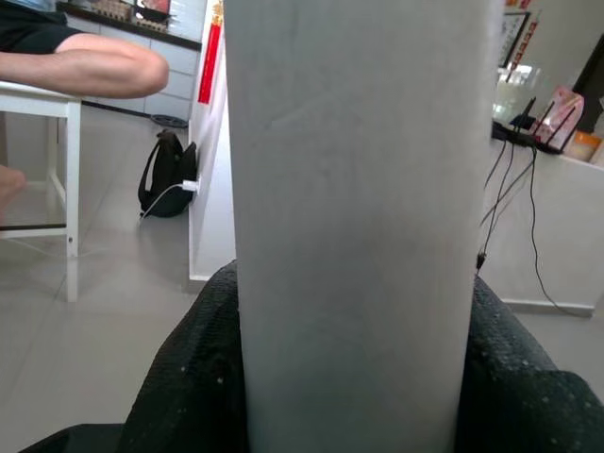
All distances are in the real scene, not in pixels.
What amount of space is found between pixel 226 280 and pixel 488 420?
1.97 inches

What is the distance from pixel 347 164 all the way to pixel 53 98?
111.5 centimetres

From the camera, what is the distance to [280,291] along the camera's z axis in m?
0.055

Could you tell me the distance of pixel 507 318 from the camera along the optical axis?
0.216 ft

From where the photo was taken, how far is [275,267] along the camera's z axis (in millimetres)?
55

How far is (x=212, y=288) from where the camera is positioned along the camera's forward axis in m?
0.076

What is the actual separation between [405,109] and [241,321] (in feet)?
0.131

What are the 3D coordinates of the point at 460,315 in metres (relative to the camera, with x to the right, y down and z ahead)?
(0.023, 0.014, 0.056)

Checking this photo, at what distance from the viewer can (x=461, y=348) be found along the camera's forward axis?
57mm

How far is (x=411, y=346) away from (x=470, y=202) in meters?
0.022

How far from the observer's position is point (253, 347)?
59mm

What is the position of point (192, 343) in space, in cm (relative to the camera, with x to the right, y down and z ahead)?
(-1.8, 1.9, 6.1)

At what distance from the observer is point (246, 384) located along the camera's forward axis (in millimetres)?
61

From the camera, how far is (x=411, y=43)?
50 mm

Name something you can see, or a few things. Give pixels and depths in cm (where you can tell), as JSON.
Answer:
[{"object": "tube", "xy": [350, 226], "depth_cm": 5.3}, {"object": "black bag", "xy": [170, 174]}]
